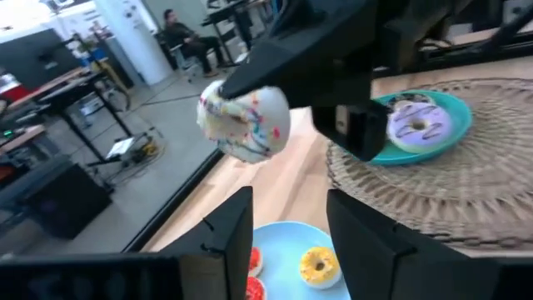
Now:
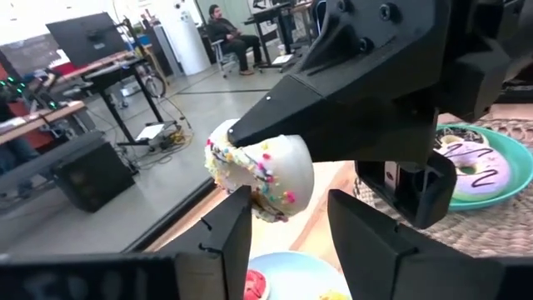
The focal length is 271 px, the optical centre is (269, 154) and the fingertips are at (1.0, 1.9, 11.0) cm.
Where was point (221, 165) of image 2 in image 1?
[214, 119]
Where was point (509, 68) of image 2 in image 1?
[419, 29]
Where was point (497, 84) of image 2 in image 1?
[412, 42]
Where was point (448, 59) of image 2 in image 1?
[379, 23]
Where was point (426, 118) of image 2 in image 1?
[366, 69]
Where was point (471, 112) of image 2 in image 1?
[396, 63]
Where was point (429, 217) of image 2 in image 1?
[371, 150]
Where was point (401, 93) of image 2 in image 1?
[349, 50]
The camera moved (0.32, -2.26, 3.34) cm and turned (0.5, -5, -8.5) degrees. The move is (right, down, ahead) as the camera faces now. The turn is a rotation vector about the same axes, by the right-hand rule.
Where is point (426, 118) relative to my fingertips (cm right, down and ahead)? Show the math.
Same point in image 1: (366, 69)
Lens distortion: small
Without the rotation = (366, 69) rotated by (-0.5, 5, 8.5) degrees = (405, 86)
Shift in y = 86 − 118 = -32 px
Pixels from centre = 86 − 154 = -68 px
Depth = (focal length × move down − pixels from centre × move ahead) / shift = (271 × (-2.26) − (-68) × 3.34) / (-32) = (-612.46 − (-227.12)) / (-32) = -385.34 / (-32) = 12.0 cm
Right of the camera = (x − centre x) × depth / focal length = (426 − 269) × 12.0 / 271 = 7.0 cm
Down from the camera = (y − centre y) × depth / focal length = (118 − 154) × 12.0 / 271 = -1.6 cm
Offset = (right, down, depth) − fingertips = (7.0, -1.6, 12.0) − (1.0, 1.9, 11.0) = (6.0, -3.5, 1.0) cm
Between the fingers? no
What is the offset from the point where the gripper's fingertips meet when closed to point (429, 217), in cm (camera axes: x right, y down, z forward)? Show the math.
Same point in image 1: (371, 150)
Lens distortion: small
Without the rotation = (371, 150) rotated by (-0.5, 5, 8.5) degrees = (398, 170)
Shift in y = 170 − 217 = -47 px
Pixels from centre = 170 − 154 = 16 px
Depth = (focal length × move down − pixels from centre × move ahead) / shift = (271 × (-2.26) − 16 × 3.34) / (-47) = (-612.46 − 53.44) / (-47) = -665.9 / (-47) = 14.2 cm
Right of the camera = (x − centre x) × depth / focal length = (429 − 269) × 14.2 / 271 = 8.4 cm
Down from the camera = (y − centre y) × depth / focal length = (217 − 154) × 14.2 / 271 = 3.3 cm
Offset = (right, down, depth) − fingertips = (8.4, 3.3, 14.2) − (1.0, 1.9, 11.0) = (7.4, 1.4, 3.2) cm
Between the fingers? no
